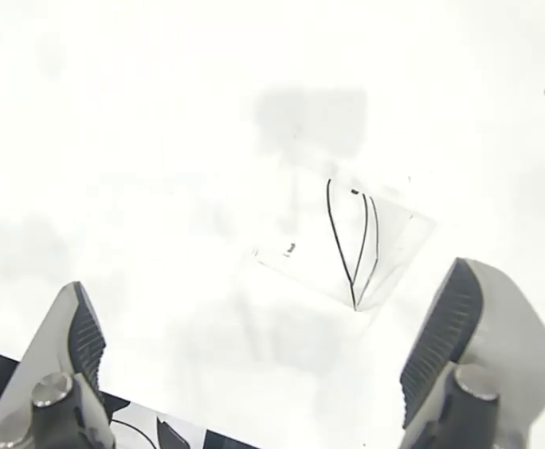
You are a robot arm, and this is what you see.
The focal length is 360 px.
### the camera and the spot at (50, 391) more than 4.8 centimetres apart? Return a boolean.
true

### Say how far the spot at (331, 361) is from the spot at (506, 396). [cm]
22.0 centimetres

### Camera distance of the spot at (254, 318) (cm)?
28.1 centimetres

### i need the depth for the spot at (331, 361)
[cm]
27.7 centimetres

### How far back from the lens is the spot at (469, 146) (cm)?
21.7 centimetres

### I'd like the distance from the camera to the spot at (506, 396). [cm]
7.0 centimetres

